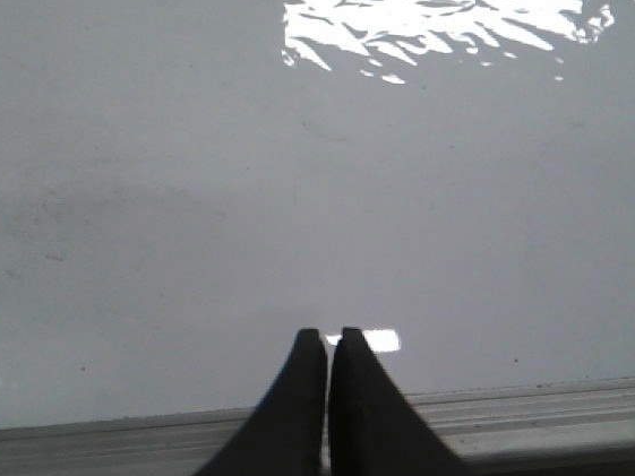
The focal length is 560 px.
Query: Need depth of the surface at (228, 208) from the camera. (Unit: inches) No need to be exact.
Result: approximately 7 inches
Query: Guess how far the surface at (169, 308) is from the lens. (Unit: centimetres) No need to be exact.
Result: approximately 17 centimetres
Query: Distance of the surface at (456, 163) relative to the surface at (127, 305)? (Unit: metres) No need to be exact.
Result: approximately 0.11 metres
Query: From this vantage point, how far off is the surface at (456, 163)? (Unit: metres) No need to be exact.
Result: approximately 0.18 metres
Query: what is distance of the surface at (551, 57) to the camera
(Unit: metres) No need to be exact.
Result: approximately 0.18 metres
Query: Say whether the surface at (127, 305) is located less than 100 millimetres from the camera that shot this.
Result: no
